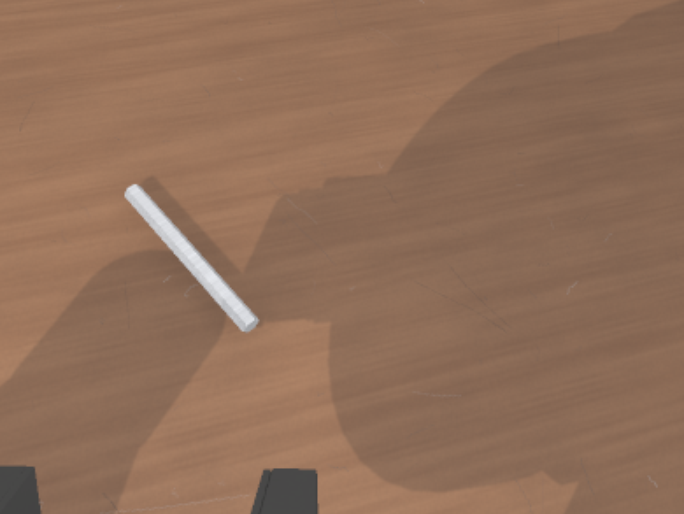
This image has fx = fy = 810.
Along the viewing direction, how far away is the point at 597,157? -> 9.1 inches
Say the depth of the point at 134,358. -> 7.6 inches
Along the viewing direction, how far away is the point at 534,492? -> 7.1 inches
